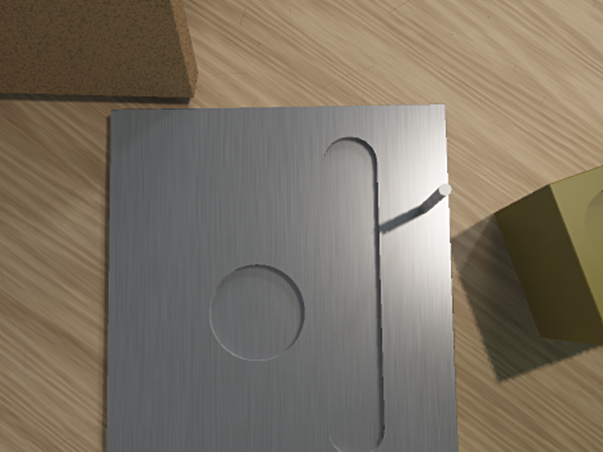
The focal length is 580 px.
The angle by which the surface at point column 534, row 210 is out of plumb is 0°.
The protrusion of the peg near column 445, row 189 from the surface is 5.1 centimeters.
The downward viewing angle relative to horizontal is 82°.
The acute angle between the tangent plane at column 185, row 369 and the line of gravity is 90°.
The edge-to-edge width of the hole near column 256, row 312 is 5.0 centimeters.
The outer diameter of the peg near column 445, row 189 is 0.5 centimeters.
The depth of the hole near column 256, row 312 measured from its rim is 0.5 centimeters.
